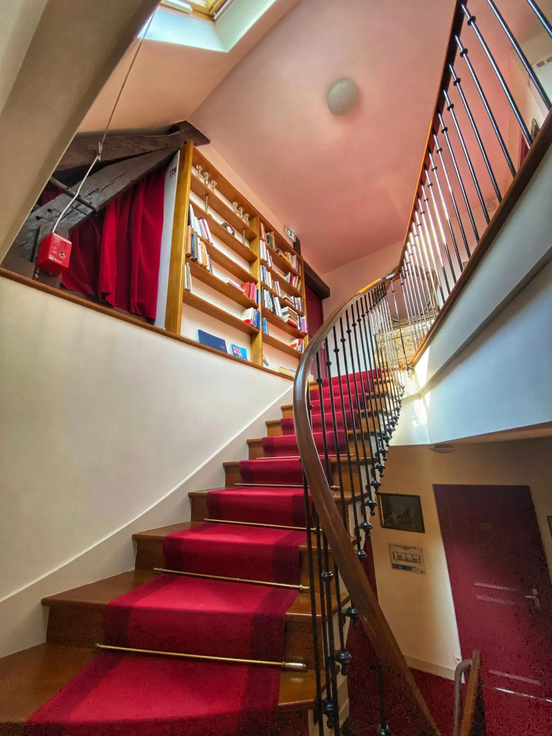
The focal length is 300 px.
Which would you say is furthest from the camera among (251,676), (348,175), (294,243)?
(294,243)

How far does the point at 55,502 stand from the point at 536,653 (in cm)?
369

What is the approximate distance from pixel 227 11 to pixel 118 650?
170 inches

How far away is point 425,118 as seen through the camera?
3.14 meters

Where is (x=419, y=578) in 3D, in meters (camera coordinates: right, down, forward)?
(1.44, 2.11, 3.04)

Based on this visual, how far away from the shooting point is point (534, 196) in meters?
0.85

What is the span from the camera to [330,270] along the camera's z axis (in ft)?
17.6

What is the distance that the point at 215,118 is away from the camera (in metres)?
3.12

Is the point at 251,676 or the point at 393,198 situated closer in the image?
the point at 251,676

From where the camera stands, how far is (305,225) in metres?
4.45

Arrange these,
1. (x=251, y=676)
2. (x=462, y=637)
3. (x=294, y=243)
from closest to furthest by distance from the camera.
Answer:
(x=251, y=676) < (x=462, y=637) < (x=294, y=243)

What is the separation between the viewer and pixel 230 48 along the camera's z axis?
259cm

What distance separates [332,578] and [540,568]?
2675 mm

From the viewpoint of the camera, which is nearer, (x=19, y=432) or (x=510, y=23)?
(x=19, y=432)

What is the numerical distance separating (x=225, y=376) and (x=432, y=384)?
1495mm

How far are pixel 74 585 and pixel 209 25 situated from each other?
13.4 feet

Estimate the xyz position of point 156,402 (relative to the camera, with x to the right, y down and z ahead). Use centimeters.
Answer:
(-72, 21, 183)

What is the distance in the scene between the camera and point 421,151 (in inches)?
135

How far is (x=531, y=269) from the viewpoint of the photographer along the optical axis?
0.87m

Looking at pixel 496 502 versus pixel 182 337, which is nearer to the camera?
pixel 182 337

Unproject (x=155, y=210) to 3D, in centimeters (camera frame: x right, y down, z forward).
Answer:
(-103, -136, 262)

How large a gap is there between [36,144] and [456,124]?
156cm

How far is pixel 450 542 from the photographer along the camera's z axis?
294cm
